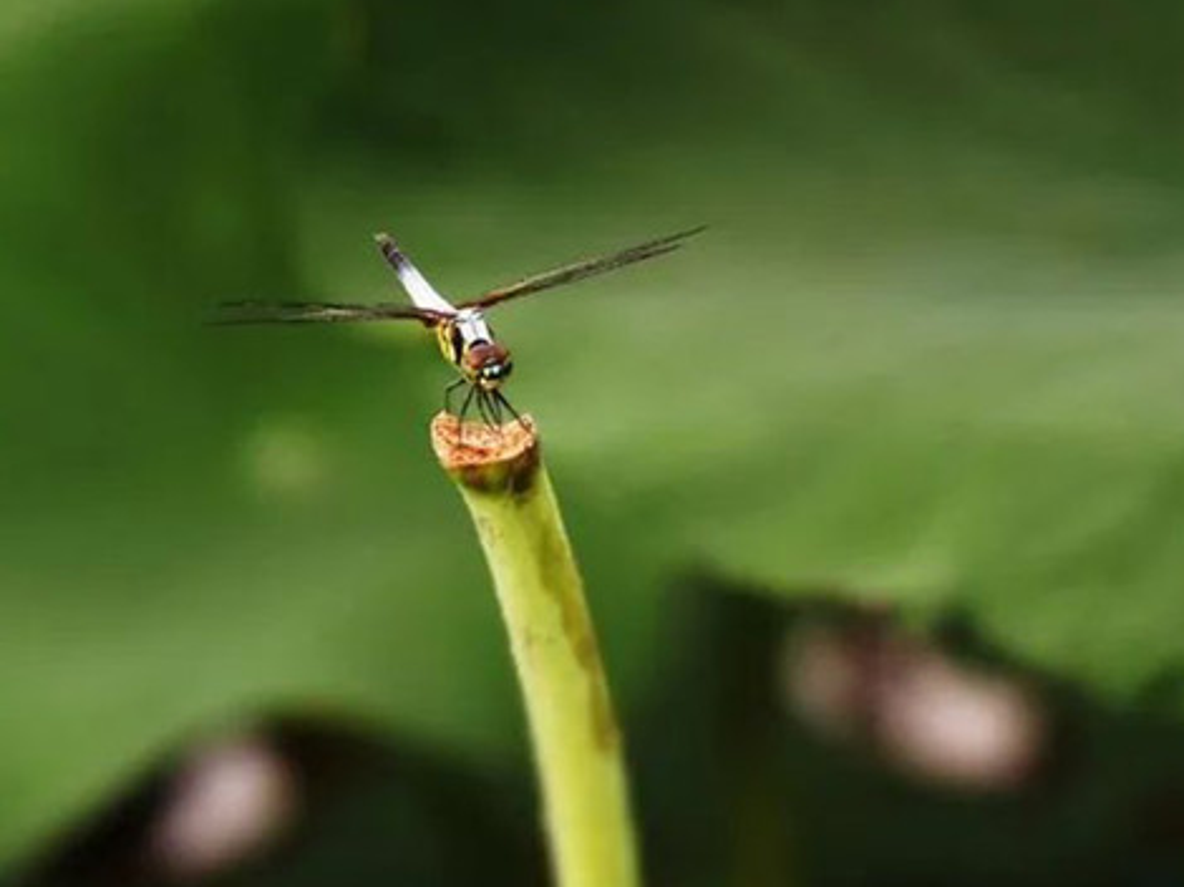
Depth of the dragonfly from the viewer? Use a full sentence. Seen from the camera, the dragonfly lies at a depth of 558 mm.
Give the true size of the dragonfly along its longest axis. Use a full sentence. The maximum extent of the dragonfly is roughly 59 mm.
